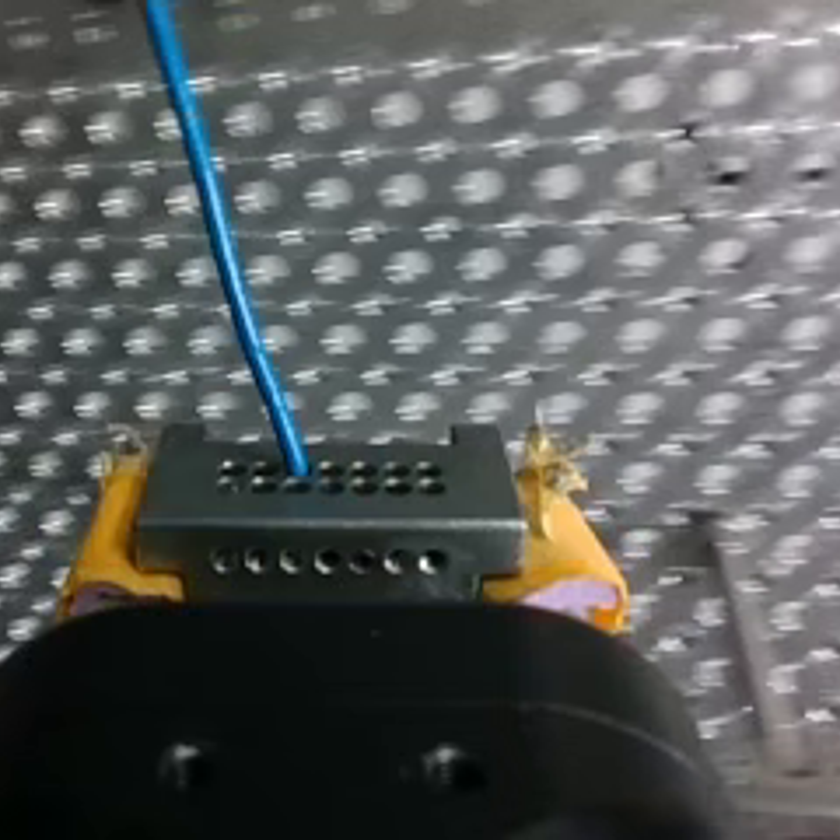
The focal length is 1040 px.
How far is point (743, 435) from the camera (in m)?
0.280
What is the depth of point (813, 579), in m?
0.288
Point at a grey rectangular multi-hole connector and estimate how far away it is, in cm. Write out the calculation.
Location: (397, 526)
Endpoints: (141, 512), (519, 512)
Apparent span = 519 − 141 = 378 px
Physical span ≈ 4.2 cm
Distance = focal length × physical span ÷ apparent span = 1040 × 4.2 ÷ 378 = 11.6 cm
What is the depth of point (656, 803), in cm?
7.0
